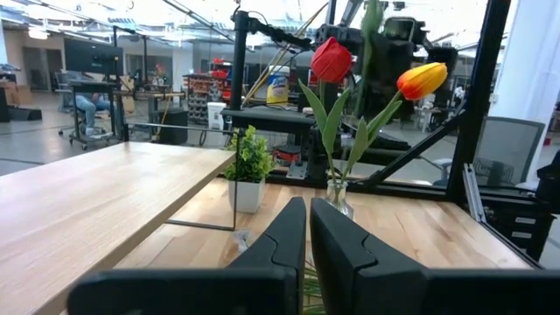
Find the difference in distance from the camera, the point at (303, 113) versus the point at (234, 234). (Unit: centimeters) Just the number.
Answer: 100.9
Answer this for the image: the point at (335, 269) closer to the camera than the point at (474, 181)?
Answer: yes
Can you see whether the point at (465, 161) or the point at (267, 114) is farther from the camera?
Answer: point at (267, 114)
